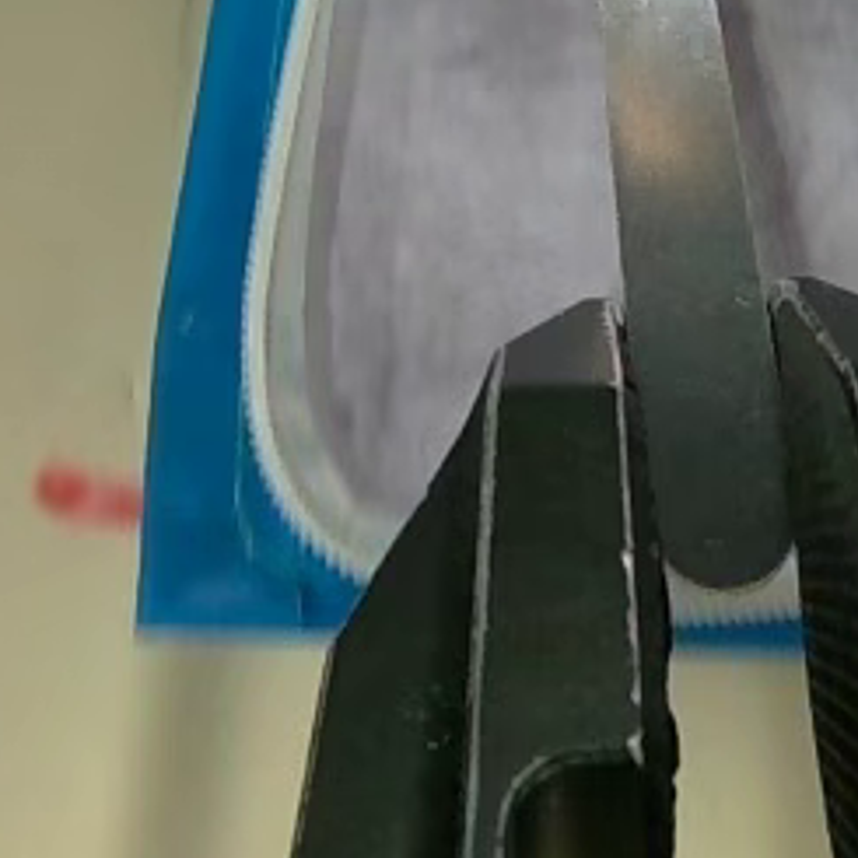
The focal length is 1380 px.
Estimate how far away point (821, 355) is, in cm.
8.6
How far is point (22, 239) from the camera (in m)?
0.128
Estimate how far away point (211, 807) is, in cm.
11.7
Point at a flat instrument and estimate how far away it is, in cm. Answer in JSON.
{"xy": [649, 15], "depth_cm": 12.2}
